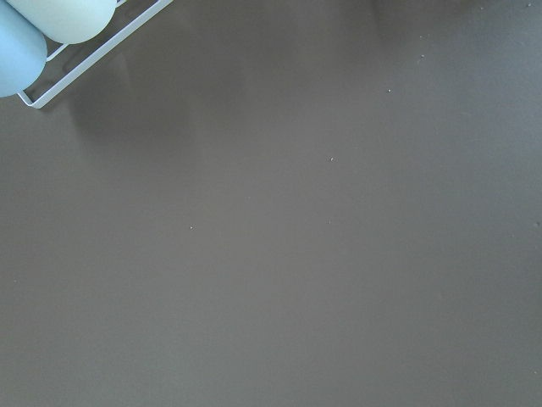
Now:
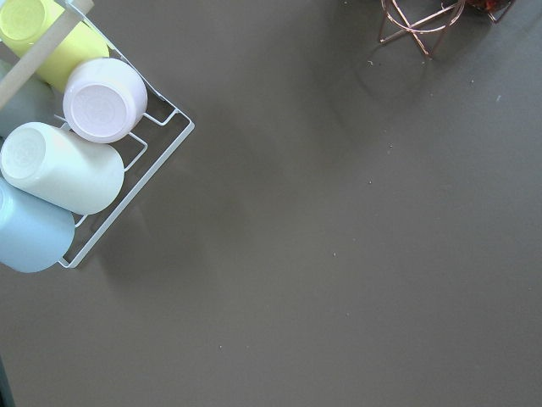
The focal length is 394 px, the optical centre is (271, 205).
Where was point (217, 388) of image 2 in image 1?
[179, 268]
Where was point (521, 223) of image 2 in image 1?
[526, 170]
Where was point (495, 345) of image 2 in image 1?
[463, 281]
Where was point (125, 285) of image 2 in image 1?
[96, 141]
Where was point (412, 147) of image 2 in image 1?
[444, 63]
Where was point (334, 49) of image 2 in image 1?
out of view
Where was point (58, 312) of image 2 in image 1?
[13, 154]
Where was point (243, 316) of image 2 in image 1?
[221, 202]
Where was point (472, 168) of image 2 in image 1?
[497, 101]
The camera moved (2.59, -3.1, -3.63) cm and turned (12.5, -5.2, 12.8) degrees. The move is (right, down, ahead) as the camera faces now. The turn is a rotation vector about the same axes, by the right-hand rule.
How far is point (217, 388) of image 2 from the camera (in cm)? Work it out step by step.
Same point in image 1: (179, 268)
Lens distortion: small
Without the rotation = (179, 268) rotated by (-12.5, 5.2, -12.8) degrees = (238, 375)
Shift in x = 238 - 217 = 21 px
Pixels from centre = 238 - 271 = -33 px
Depth = (focal length * move right - pixels from centre * move ahead) / shift = (394 * 2.59 - (-33) * (-3.63)) / 21 = (1020.46 - 119.79) / 21 = 900.67 / 21 = 42.9 cm
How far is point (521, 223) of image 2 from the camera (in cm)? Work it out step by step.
Same point in image 1: (526, 170)
Lens distortion: small
Without the rotation = (526, 170) rotated by (-12.5, 5.2, -12.8) degrees = (571, 193)
Shift in x = 571 - 521 = 50 px
Pixels from centre = 571 - 271 = 300 px
Depth = (focal length * move right - pixels from centre * move ahead) / shift = (394 * 2.59 - 300 * (-3.63)) / 50 = (1020.46 - (-1089)) / 50 = 2109.46 / 50 = 42.2 cm
